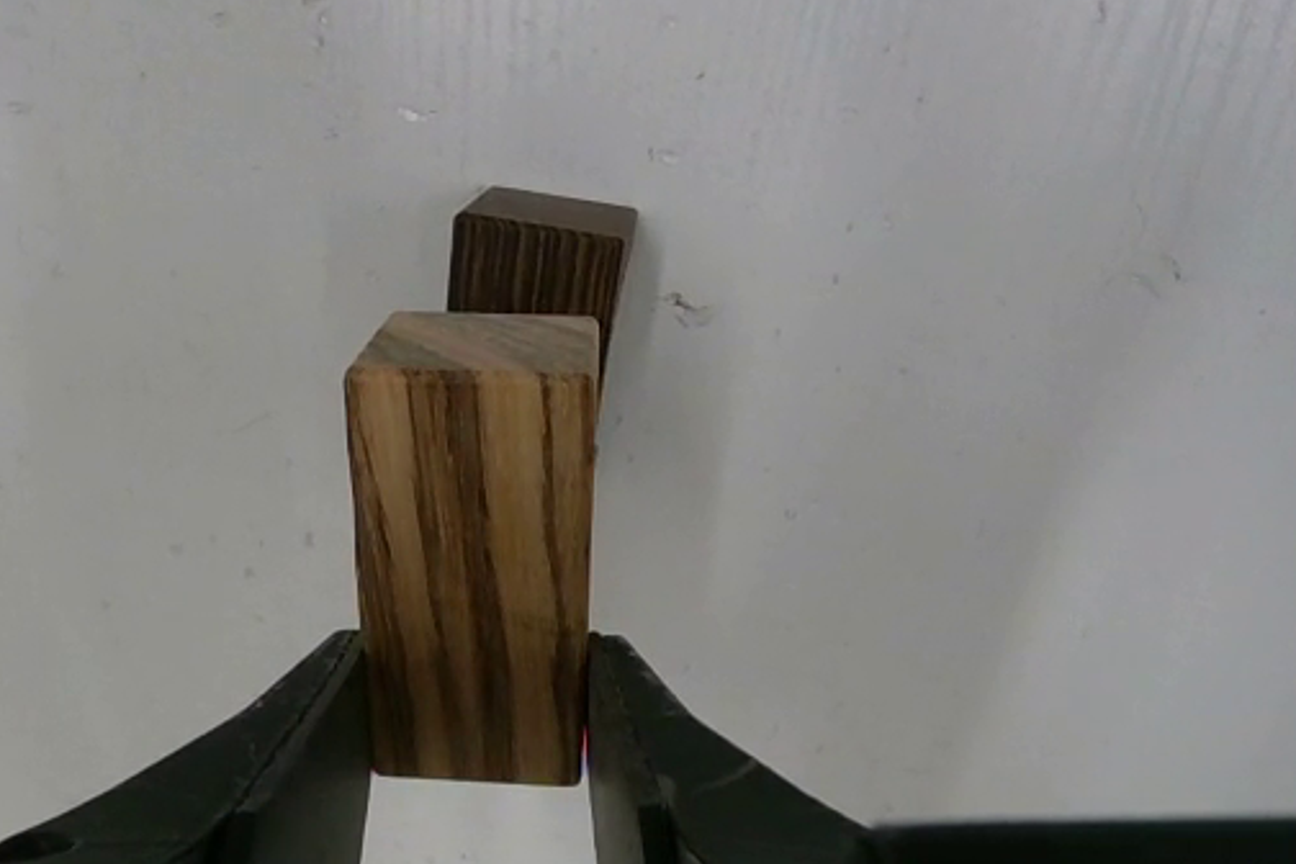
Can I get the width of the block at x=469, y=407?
1.2 in
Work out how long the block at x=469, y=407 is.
2.5 in
